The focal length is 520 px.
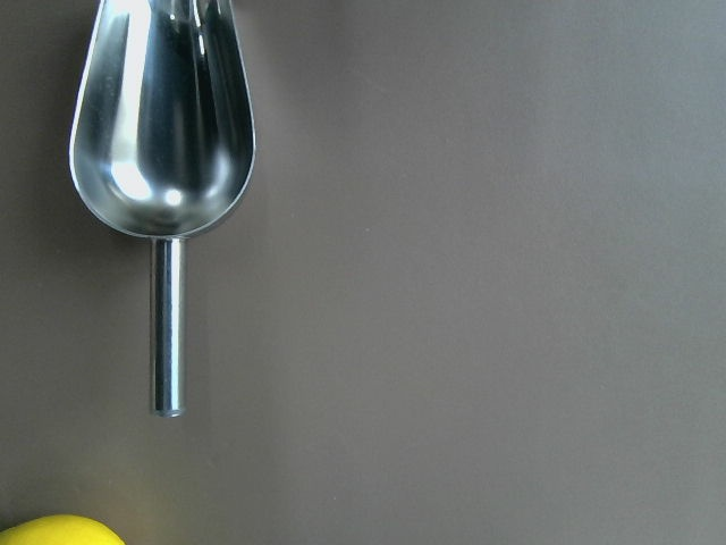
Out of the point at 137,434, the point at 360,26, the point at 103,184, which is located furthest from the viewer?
the point at 137,434

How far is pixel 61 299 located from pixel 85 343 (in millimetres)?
31

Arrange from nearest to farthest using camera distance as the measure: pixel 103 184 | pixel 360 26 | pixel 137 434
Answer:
pixel 103 184 < pixel 360 26 < pixel 137 434

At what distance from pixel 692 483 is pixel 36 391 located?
1.423ft

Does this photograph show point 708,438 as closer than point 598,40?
No

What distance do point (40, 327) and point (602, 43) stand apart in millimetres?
383

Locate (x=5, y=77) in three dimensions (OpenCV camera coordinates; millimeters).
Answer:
(-211, -113, 306)

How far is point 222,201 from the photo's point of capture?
0.29 metres

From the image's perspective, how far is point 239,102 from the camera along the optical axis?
0.29m

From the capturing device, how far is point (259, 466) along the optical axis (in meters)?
0.34

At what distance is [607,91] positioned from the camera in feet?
1.03

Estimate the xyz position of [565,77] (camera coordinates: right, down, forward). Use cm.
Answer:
(12.0, -11.5, 31.2)

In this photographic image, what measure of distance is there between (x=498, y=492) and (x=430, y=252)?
0.548ft

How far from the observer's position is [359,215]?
0.32 metres

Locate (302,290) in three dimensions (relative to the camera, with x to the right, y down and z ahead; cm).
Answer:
(-3.9, 1.2, 32.7)

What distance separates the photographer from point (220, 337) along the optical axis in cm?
33.0

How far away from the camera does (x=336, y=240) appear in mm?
323

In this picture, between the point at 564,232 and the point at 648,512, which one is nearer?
the point at 564,232

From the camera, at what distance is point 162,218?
0.28m

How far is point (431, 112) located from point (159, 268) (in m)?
0.18

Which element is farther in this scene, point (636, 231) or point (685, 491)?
point (685, 491)

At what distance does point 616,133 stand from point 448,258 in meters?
0.13

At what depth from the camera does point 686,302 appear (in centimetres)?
33.3
